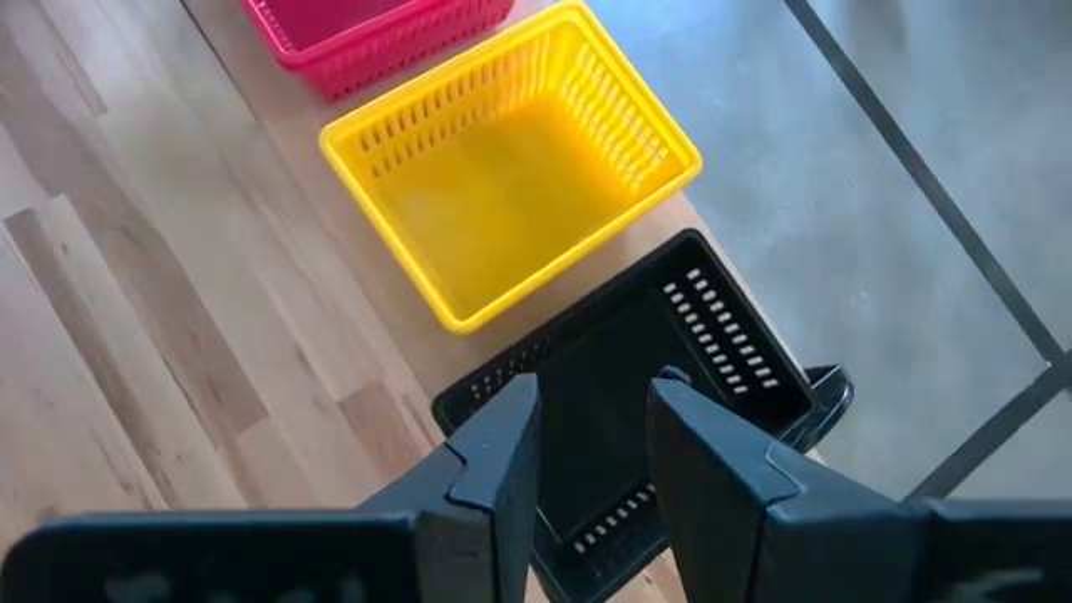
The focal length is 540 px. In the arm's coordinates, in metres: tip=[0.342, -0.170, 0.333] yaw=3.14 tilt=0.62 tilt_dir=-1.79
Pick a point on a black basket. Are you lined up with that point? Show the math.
Black basket: at (603, 389)
Spot straight below the gripper: (492, 425)
Error right in the picture ≈ 0.086 m
Error up in the picture ≈ 0.028 m
Picture right, in the arm's axes = (cos(yaw), sin(yaw)) = (cos(3.14), sin(3.14)) = (-1.000, 0.002)
Picture up, in the arm's axes = (-sin(yaw), cos(yaw)) = (-0.002, -1.000)
Move = error right × picture right + error up × picture up = 0.086 × (-1.000, 0.002) + 0.028 × (-0.002, -1.000) = (-0.086, -0.028) m
Goal = tip + move = (0.342, -0.170) + (-0.086, -0.028) = (0.256, -0.198) m
Distance to move = √((-0.086)² + (-0.028)²) = 0.090 m
Lined up (within 0.02 m)? 0.090 ≥ 0.02, so no
